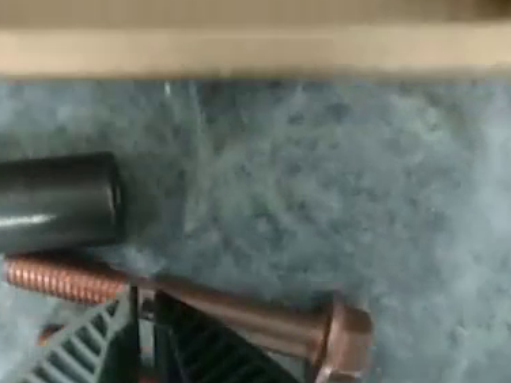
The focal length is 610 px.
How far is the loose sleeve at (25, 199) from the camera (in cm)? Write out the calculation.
True size ≈ 1.9 cm
Endpoints: (22, 159), (31, 251)
Size in the image = √((31 - 22)² + (251 - 159)²) = 92 px
Distance = focal length × true size / size in the image = 610 × 1.9 / 92 = 12.6 cm
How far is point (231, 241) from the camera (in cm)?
13.6
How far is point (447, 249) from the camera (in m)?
0.133
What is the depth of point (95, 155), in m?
0.128
